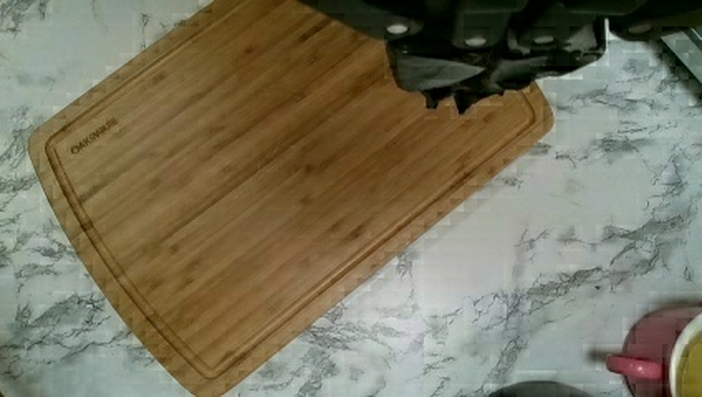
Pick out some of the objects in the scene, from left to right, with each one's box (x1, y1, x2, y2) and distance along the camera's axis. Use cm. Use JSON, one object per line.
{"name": "wooden cutting board", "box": [30, 0, 551, 395], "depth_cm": 45.4}
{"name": "red mug", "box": [606, 306, 702, 397], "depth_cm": 40.0}

